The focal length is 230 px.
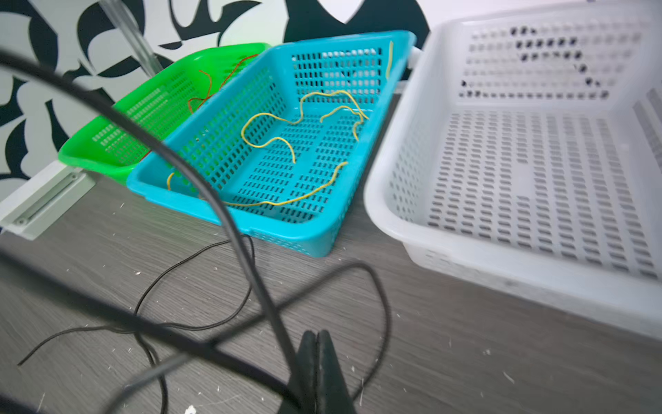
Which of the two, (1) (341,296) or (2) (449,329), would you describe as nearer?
(2) (449,329)

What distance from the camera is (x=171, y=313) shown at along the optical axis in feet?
0.872

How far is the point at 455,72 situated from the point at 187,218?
45.2cm

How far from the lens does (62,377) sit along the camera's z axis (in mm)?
249

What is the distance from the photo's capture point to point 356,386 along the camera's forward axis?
6.4 centimetres

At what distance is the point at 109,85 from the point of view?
0.617 meters

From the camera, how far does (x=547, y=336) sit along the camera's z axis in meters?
0.182

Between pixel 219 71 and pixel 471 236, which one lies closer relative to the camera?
pixel 471 236

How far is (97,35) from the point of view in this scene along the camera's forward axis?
22.79 inches

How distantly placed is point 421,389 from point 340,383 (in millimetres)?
164

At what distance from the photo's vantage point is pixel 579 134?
27.9cm

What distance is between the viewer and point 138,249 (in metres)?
0.340

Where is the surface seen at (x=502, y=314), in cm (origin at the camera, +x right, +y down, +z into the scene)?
(15.6, 8.4, 19.7)

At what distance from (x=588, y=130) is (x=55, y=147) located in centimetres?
98.3

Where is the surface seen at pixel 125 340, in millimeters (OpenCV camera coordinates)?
(-215, 137, 258)

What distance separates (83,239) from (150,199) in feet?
0.912

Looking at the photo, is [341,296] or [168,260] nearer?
[341,296]
